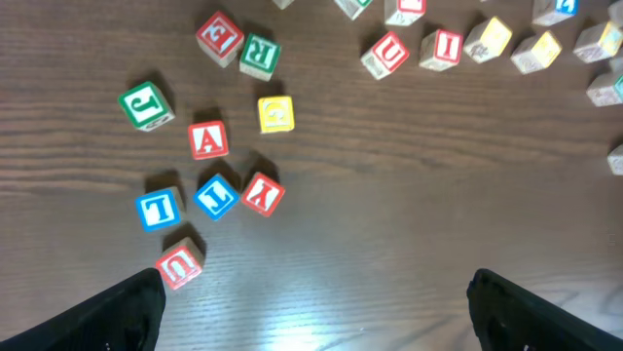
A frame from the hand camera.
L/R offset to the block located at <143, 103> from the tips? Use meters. Probably 0.141 meters to the left.
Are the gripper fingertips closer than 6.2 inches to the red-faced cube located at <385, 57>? no
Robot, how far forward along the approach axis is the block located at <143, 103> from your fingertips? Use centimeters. Approximately 19.0 centimeters.
